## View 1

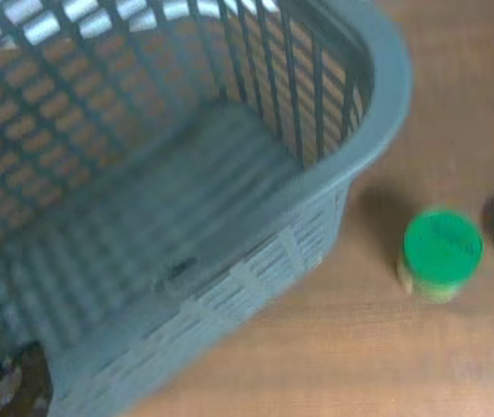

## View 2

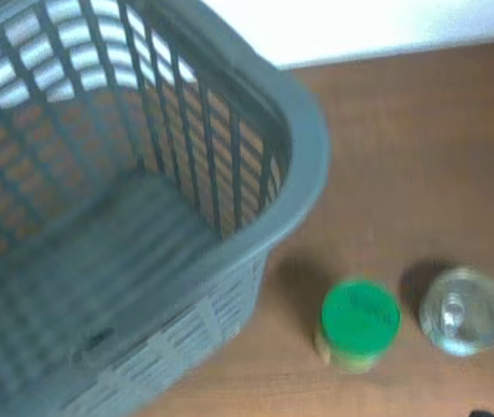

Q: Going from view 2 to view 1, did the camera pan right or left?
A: left
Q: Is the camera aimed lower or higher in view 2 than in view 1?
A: higher
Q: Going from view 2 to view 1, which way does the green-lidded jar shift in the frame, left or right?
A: right
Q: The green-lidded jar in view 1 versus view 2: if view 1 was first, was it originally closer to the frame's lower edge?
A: no
